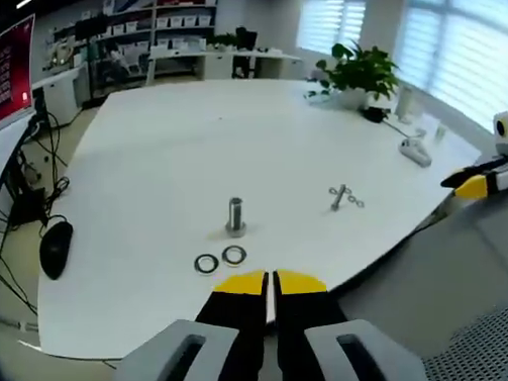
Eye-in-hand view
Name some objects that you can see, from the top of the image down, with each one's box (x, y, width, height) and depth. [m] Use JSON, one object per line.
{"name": "black office chair", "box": [232, 27, 26, 52], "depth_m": 3.459}
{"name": "green potted plant", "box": [207, 32, 30, 19], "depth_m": 3.026}
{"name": "green potted plant", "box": [316, 42, 83, 68], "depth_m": 0.876}
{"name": "white desk", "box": [146, 51, 157, 34], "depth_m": 2.735}
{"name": "white desk", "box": [38, 80, 441, 279], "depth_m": 0.398}
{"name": "metal bolt", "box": [225, 197, 21, 40], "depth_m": 0.330}

